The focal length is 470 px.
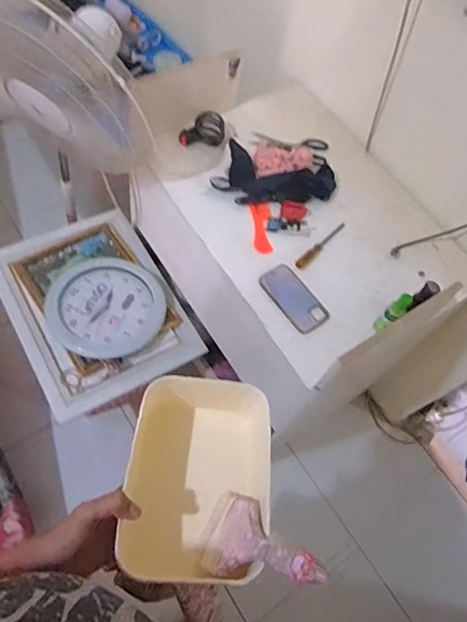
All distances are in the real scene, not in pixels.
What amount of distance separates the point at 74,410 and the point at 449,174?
1016mm

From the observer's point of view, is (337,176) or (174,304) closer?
(337,176)

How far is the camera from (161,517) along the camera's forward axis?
1.684 ft

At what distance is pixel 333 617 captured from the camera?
4.485ft

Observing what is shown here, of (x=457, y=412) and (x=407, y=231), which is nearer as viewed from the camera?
(x=407, y=231)

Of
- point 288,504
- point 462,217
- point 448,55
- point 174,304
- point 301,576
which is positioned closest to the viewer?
point 301,576

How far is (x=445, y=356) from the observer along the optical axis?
1.308 meters

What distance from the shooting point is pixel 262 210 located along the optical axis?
1049 millimetres

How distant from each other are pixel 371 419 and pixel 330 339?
851mm

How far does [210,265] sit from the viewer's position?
1.203m

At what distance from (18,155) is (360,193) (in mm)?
1653

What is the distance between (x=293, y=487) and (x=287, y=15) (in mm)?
1392

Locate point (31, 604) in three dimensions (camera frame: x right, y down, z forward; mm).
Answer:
(-120, 175, 280)

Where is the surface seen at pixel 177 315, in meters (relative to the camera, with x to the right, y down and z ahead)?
(-0.152, 0.011, 1.278)

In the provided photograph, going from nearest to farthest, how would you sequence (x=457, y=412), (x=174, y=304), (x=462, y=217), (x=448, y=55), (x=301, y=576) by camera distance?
1. (x=301, y=576)
2. (x=448, y=55)
3. (x=462, y=217)
4. (x=174, y=304)
5. (x=457, y=412)

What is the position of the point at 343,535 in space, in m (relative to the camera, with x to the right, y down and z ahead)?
(0.334, 0.680, 1.426)

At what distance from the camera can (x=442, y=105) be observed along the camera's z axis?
1000 millimetres

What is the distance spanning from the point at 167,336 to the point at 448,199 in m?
0.752

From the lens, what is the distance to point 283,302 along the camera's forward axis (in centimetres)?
94.1

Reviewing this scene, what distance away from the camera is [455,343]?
1266 millimetres

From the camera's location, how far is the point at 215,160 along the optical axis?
1.101 metres

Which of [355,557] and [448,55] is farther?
[355,557]

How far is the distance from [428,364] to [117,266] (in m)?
0.933
